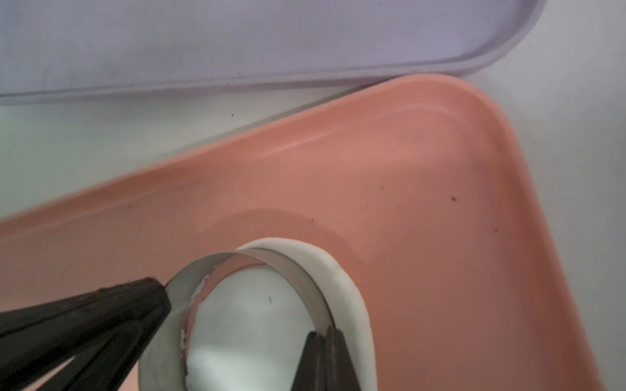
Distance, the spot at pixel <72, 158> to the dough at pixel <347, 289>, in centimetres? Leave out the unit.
18.2
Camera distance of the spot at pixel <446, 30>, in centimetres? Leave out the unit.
11.1
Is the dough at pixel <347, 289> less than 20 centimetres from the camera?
Yes
